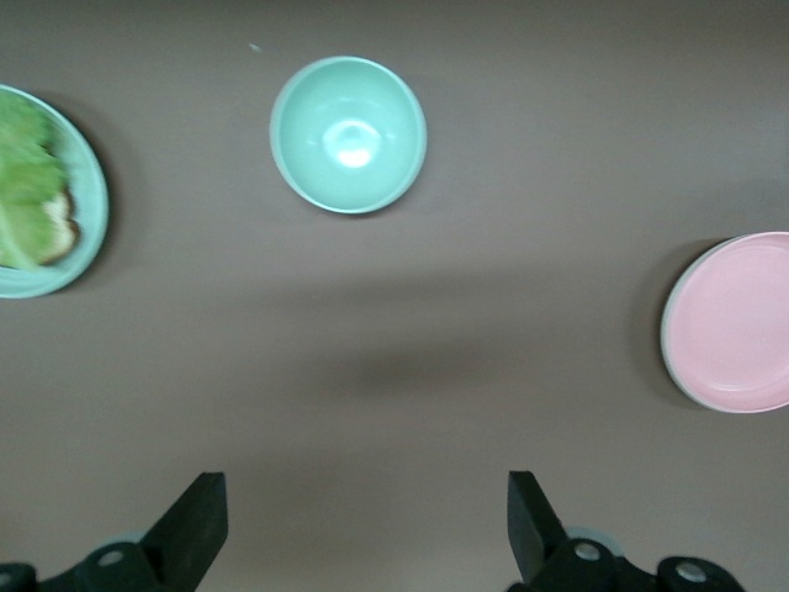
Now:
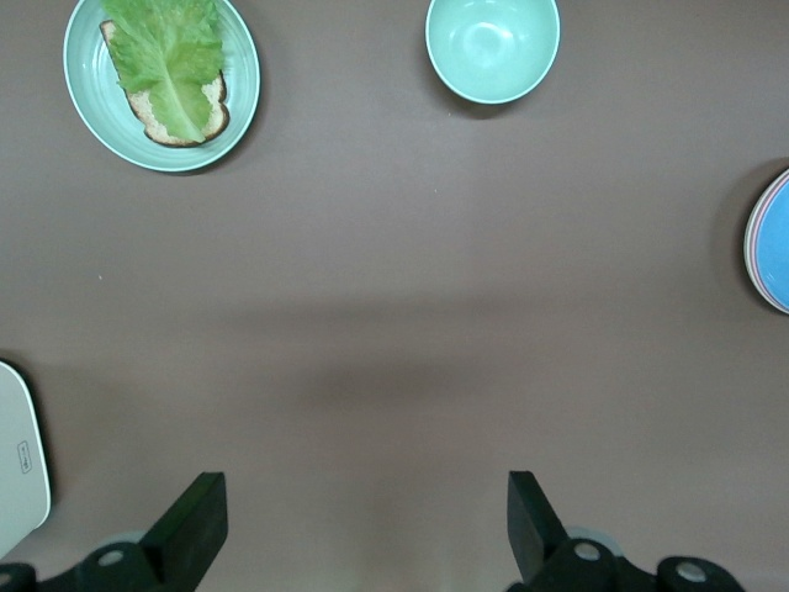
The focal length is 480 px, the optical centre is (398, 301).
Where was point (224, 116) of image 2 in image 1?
[73, 233]
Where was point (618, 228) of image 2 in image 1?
[523, 326]
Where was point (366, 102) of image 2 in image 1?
[231, 208]
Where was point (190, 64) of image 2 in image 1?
[27, 183]
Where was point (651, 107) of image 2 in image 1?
[549, 195]
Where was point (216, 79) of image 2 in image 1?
[57, 196]
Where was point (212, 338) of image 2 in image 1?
[88, 464]
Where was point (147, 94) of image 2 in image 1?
out of view
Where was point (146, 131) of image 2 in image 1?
out of view
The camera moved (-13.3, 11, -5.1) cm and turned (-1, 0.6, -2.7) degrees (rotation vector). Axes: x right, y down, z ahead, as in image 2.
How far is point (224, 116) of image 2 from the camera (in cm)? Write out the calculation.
In image 1: (73, 233)
Lens distortion: small
With the camera's turn undone = (73, 233) rotated by (1, -0.6, 2.7) degrees = (68, 208)
Disparity in x = 68 - 224 = -156 px
Pixels from centre = 68 - 398 = -330 px
Depth = (focal length * move right - pixels from centre * move ahead) / disparity = (480 * (-13.3) - (-330) * (-5.1)) / (-156) = (-6384 - 1683) / (-156) = -8067 / (-156) = 51.7 cm
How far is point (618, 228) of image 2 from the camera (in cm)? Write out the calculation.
In image 1: (523, 326)
Lens distortion: small
With the camera's turn undone = (523, 326) rotated by (1, -0.6, 2.7) degrees = (516, 323)
Disparity in x = 516 - 618 = -102 px
Pixels from centre = 516 - 398 = 118 px
Depth = (focal length * move right - pixels from centre * move ahead) / disparity = (480 * (-13.3) - 118 * (-5.1)) / (-102) = (-6384 - (-601.8)) / (-102) = -5782.2 / (-102) = 56.7 cm
